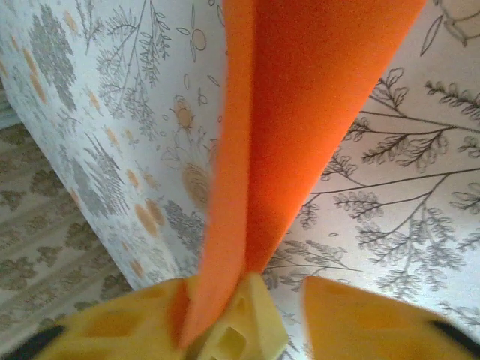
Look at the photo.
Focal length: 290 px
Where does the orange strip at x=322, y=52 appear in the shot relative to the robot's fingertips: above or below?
above
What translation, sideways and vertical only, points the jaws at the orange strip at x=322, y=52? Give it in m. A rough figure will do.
right 0.02, then up 0.07
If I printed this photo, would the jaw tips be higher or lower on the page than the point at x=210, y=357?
higher
